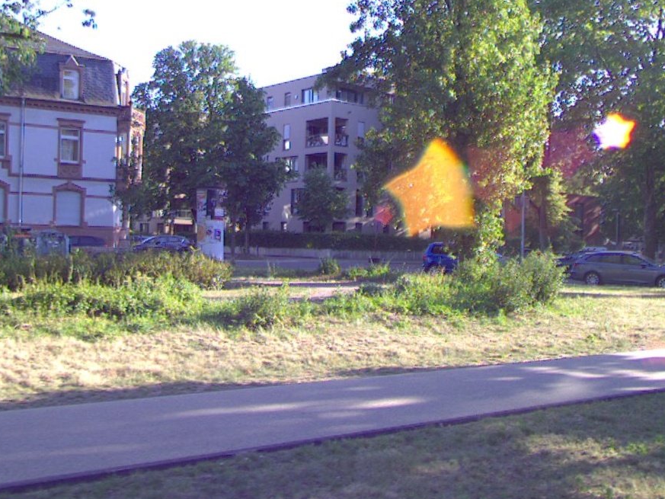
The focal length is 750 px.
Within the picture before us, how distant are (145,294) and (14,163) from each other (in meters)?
37.8

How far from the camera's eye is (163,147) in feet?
248

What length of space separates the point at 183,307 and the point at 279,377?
317 cm

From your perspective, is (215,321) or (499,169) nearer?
(215,321)

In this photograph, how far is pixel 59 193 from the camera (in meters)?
45.5

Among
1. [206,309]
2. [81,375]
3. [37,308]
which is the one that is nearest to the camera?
[81,375]

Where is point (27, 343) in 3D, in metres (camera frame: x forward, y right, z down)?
(7.72, -3.25, 0.96)

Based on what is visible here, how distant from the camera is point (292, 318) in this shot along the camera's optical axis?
34.2 feet

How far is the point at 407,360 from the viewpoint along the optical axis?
895 centimetres

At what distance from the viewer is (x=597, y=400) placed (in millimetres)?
7201

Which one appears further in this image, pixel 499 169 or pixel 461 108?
pixel 499 169

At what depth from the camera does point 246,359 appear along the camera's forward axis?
8.23 metres

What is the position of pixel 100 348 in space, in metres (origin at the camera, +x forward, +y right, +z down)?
(7.88, -2.51, 1.03)

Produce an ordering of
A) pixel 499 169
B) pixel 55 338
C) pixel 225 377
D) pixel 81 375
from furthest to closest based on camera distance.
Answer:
1. pixel 499 169
2. pixel 55 338
3. pixel 225 377
4. pixel 81 375

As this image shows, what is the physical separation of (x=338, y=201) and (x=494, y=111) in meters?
37.2

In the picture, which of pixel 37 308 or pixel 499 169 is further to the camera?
pixel 499 169

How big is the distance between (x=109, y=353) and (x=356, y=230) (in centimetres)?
5173

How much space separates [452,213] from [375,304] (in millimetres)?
11882

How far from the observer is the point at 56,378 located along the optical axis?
682cm

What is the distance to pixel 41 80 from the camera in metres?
44.5

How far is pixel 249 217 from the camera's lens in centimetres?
5809

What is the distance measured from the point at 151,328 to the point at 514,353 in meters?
4.58

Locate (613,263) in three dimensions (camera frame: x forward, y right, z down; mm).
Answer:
(31263, 11179, 547)
